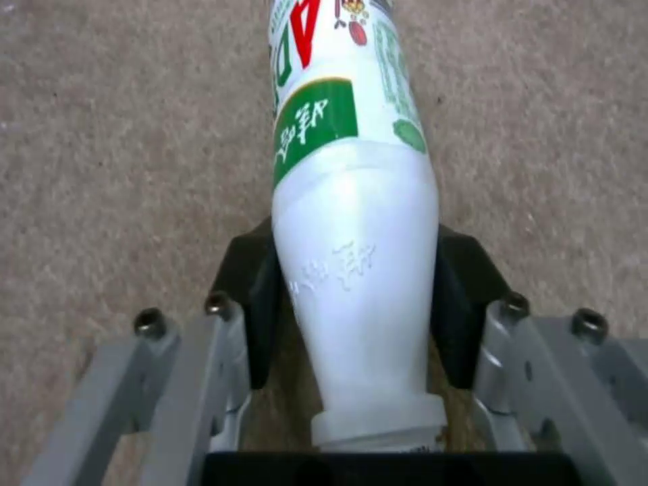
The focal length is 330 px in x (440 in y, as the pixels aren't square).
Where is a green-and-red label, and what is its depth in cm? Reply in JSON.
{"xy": [318, 115], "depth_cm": 9.5}
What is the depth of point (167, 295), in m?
0.113
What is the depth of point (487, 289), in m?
0.086
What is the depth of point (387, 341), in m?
0.085
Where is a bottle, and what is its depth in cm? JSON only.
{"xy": [356, 204], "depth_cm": 8.6}
